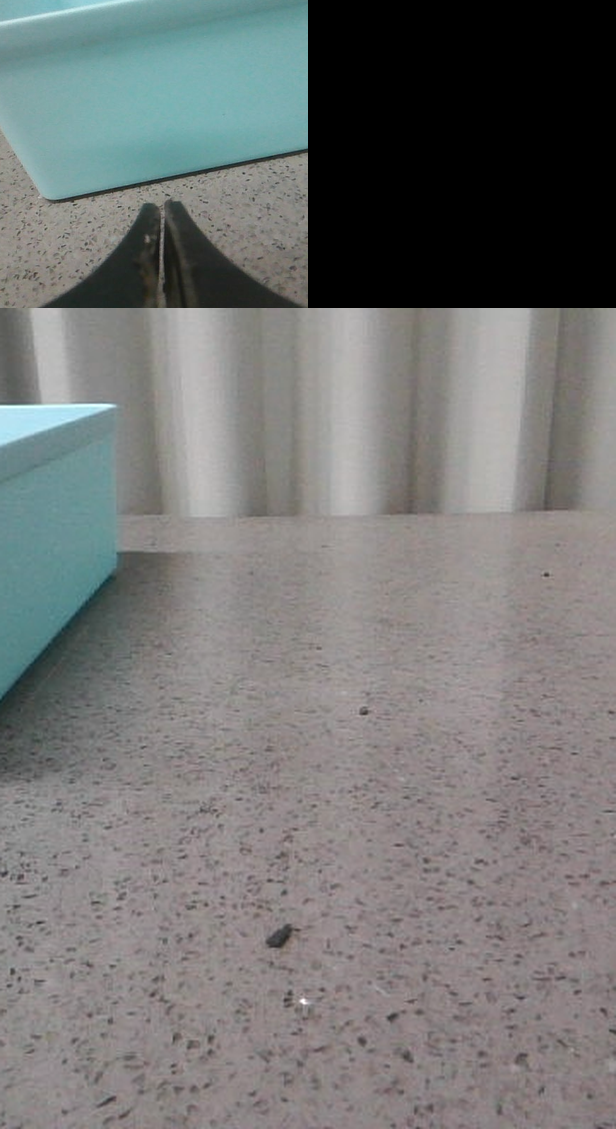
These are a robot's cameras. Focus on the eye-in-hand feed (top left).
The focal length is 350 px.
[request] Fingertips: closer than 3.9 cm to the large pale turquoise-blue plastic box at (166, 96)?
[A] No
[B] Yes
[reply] A
